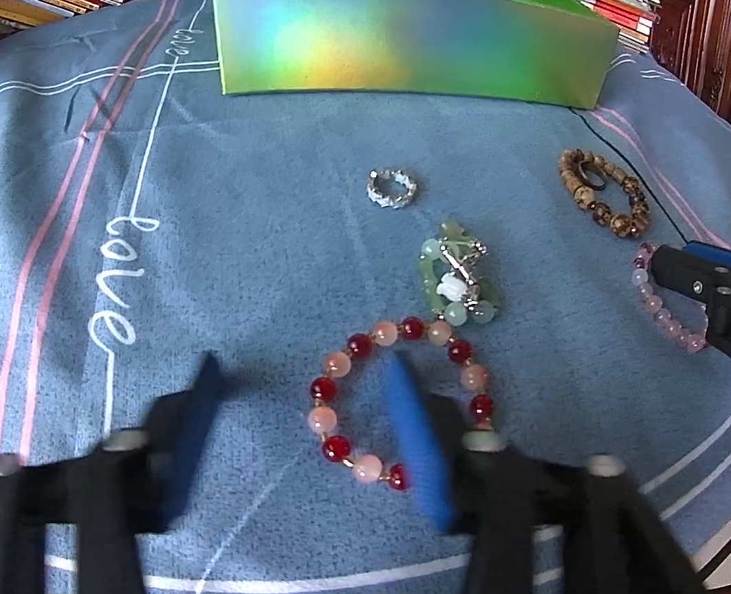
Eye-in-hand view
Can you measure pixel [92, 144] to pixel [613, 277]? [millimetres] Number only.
279
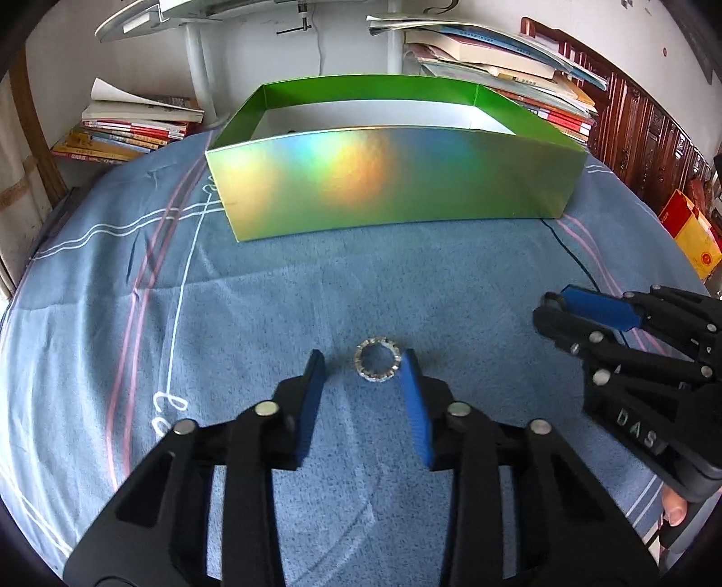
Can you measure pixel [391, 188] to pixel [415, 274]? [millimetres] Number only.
55
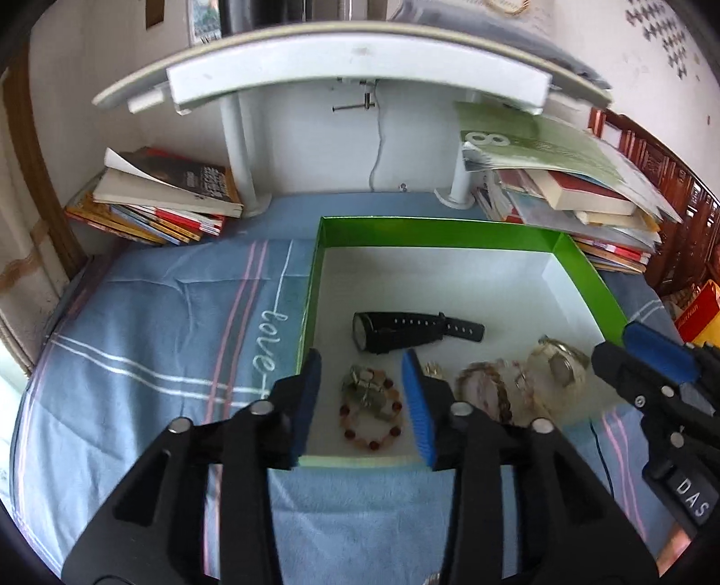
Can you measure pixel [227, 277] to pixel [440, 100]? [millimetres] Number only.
408
